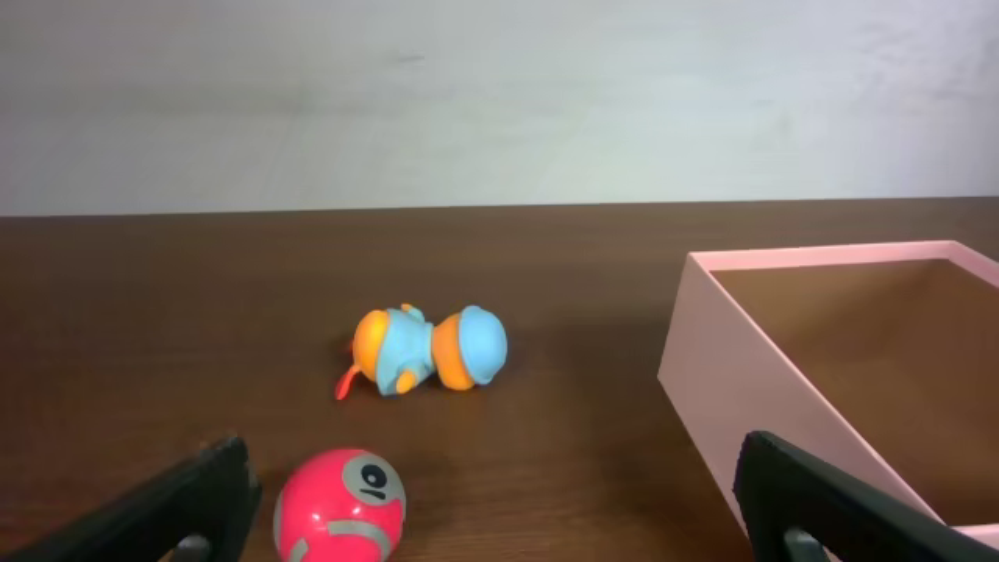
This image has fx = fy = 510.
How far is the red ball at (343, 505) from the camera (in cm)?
21.9
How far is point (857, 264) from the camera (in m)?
0.33
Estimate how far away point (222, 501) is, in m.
0.08
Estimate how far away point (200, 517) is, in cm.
7.8
